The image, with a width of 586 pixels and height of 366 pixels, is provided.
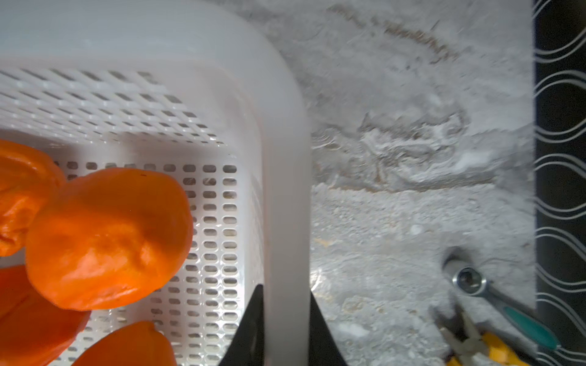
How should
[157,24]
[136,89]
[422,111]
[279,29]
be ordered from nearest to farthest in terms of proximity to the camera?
1. [157,24]
2. [136,89]
3. [279,29]
4. [422,111]

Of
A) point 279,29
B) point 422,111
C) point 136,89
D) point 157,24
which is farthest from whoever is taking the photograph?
point 422,111

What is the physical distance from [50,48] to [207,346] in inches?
7.73

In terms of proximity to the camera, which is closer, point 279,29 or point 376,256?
point 279,29

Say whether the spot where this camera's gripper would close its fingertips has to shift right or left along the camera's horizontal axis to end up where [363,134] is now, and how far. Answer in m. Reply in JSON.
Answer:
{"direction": "right", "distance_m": 0.069}

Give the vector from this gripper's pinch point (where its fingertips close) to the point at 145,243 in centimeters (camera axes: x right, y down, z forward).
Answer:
(-6.5, -2.3, 0.0)

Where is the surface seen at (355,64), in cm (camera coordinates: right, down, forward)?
(6.0, -9.2, 17.4)

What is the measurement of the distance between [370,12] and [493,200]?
20.2cm

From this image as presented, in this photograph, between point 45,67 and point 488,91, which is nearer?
point 45,67

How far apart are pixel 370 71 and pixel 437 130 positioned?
0.081 m

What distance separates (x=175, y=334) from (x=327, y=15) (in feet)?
0.886

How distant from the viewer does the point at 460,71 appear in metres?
0.185

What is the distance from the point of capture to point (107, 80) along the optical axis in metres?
0.072

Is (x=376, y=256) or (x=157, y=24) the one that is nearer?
(x=157, y=24)

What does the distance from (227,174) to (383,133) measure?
0.139 meters

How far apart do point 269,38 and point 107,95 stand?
12.4cm

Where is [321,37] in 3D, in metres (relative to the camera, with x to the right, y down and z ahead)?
(0.031, -0.109, 0.168)

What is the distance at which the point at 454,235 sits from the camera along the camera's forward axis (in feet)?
0.661

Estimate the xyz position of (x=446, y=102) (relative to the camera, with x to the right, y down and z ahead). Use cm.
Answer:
(14.8, -6.6, 18.6)

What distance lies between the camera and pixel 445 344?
216mm

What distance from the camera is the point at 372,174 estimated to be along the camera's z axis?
0.612ft

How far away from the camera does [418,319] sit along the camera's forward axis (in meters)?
0.210

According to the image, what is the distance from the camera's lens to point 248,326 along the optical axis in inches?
2.70

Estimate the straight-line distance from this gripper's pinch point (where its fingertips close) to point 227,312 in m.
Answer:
0.098

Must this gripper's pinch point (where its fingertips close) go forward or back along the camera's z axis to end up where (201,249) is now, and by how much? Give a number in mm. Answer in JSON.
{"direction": "forward", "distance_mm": 66}

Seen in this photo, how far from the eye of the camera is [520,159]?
0.653 feet

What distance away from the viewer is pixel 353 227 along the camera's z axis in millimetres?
192
